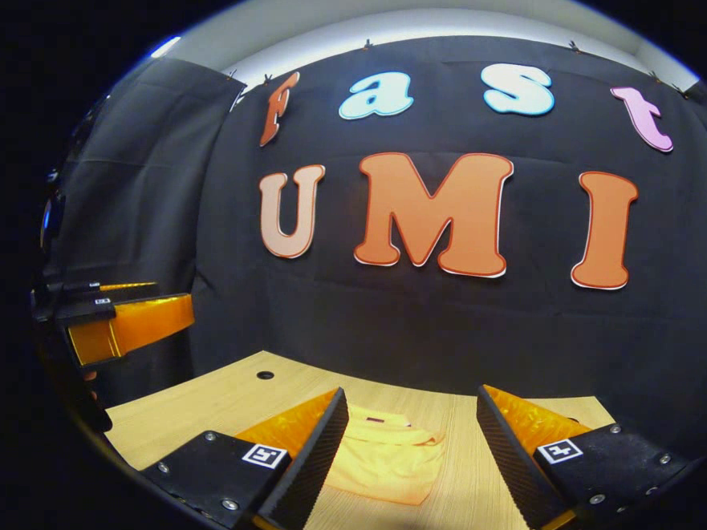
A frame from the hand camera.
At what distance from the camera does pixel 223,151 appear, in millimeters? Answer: roughly 770 mm
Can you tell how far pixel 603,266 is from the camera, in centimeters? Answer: roughly 37.0 cm
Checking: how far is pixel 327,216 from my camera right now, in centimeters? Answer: roughly 69.1 cm
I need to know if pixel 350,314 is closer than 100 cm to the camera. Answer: yes
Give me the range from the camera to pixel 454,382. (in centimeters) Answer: roughly 55.9 cm
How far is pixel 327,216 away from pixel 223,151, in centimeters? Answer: roughly 53.4 cm
